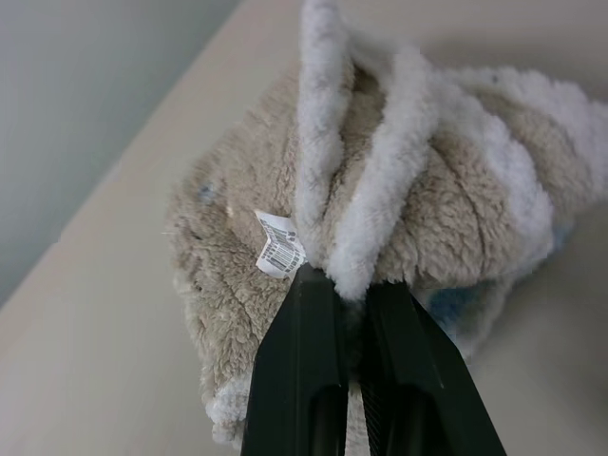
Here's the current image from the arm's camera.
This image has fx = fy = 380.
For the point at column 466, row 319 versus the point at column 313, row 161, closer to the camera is the point at column 313, row 161.
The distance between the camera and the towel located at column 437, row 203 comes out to 0.077 metres.
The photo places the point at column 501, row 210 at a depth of 0.076 metres.
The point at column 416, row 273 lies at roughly 0.077 metres from the camera.
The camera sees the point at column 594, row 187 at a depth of 0.087 metres.
